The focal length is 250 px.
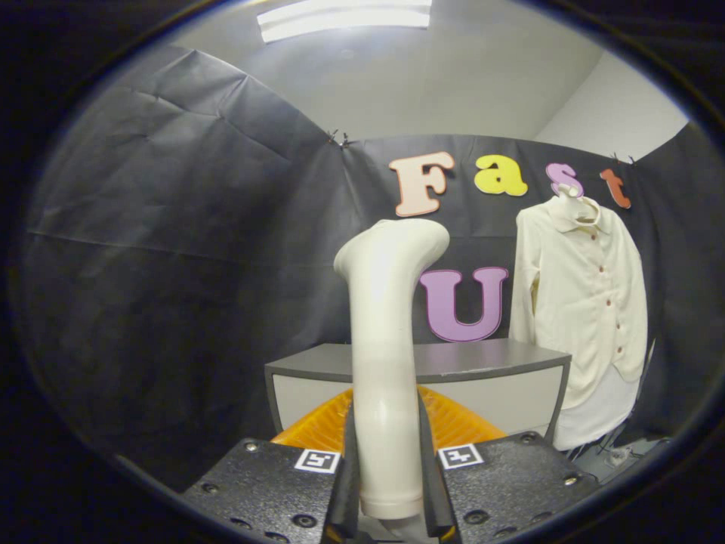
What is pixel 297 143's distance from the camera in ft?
2.37

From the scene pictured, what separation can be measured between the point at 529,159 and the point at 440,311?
3.077 feet

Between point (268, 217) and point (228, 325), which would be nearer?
point (228, 325)

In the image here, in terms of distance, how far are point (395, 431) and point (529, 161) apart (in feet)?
4.20

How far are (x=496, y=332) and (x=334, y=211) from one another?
0.78 m

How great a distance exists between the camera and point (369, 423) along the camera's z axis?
0.09m

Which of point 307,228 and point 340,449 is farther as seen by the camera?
point 307,228

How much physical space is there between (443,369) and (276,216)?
590mm

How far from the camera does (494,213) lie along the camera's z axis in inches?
32.99

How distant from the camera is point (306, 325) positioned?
0.65 meters

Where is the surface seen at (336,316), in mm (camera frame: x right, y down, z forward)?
(-79, 151, 717)

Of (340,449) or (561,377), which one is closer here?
(340,449)

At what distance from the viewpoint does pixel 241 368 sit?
1.577 feet

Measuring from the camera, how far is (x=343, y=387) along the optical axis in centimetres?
34.2

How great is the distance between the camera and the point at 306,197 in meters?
0.77

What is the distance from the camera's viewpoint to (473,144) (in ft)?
3.08

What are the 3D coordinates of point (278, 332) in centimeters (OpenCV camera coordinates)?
(-21.6, 17.0, 58.5)
